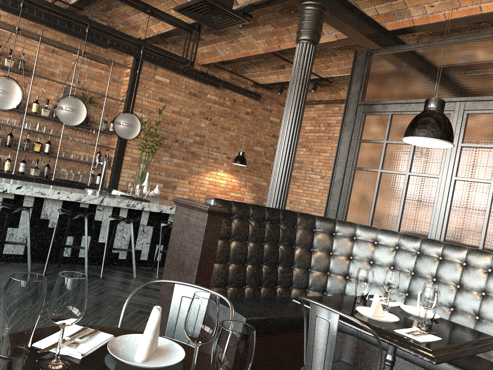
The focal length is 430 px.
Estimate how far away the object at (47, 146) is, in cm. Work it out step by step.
Edges: (49, 137), (46, 154)
Real span: about 26.9 cm
Apparent span = sqrt((49 - 46)^2 + (154 - 137)^2) = 17 px
Distance = focal length * real span / apparent span = 430 * 26.9 / 17 = 680.4 cm
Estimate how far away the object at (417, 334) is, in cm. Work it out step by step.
Edges: (393, 330), (441, 339)
Real span: about 24.5 cm
Apparent span = sqrt((441 - 393)^2 + (339 - 330)^2) = 49 px
Distance = focal length * real span / apparent span = 430 * 24.5 / 49 = 215.0 cm
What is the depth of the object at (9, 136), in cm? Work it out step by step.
Edges: (11, 127), (8, 147)
Real span: about 29.7 cm
Apparent span = sqrt((11 - 8)^2 + (147 - 127)^2) = 20 px
Distance = focal length * real span / apparent span = 430 * 29.7 / 20 = 638.5 cm
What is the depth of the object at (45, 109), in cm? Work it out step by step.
Edges: (48, 99), (44, 116)
Real span: about 27.3 cm
Apparent span = sqrt((48 - 44)^2 + (116 - 99)^2) = 17 px
Distance = focal length * real span / apparent span = 430 * 27.3 / 17 = 690.5 cm
